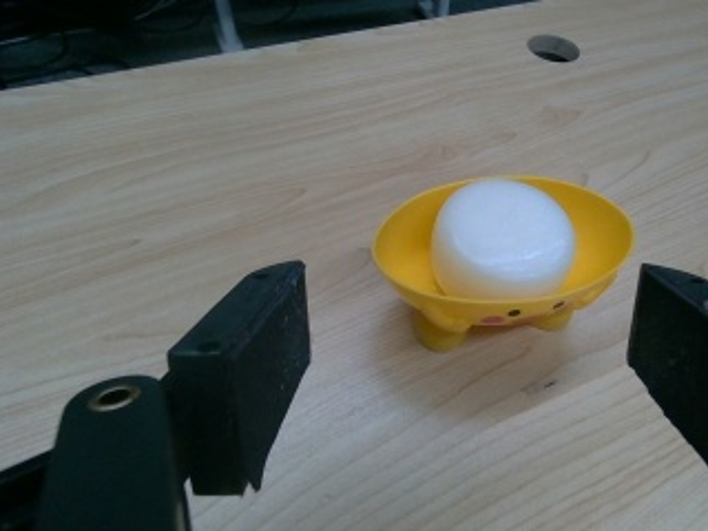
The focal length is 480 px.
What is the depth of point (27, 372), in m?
0.22
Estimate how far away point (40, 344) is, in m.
0.23
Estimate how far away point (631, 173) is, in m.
0.35
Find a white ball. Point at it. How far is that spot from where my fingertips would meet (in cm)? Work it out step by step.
Where the fingertips would meet: at (466, 293), depth: about 11.2 cm
White ball: at (503, 231), depth: about 21.1 cm
Ahead = object depth - fingertip depth = 21.1 - 11.2 = 9.9 cm
Right of the fingertips: about 2.6 cm
Down from the fingertips: about -2.1 cm
Straight-line distance = sqrt(ahead^2 + right^2 + down^2) = sqrt(9.9^2 + 2.6^2 + (-2.1)^2) = 10.4 cm
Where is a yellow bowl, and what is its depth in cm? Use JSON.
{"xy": [448, 315], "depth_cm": 20.7}
